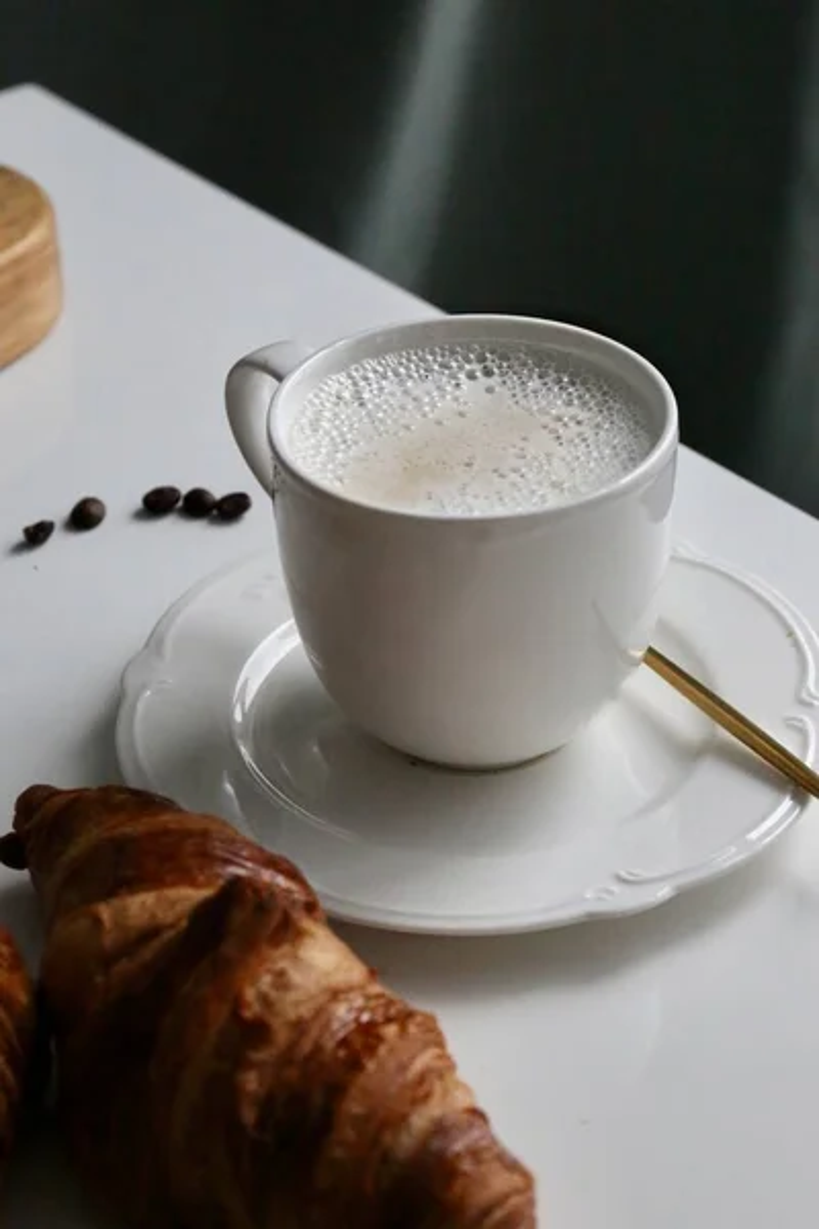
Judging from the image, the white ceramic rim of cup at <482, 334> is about 9.3 cm long.
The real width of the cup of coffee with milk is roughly 9.3 cm.
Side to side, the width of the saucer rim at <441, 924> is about 13.5 cm.
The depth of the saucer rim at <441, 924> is 51.8 cm.
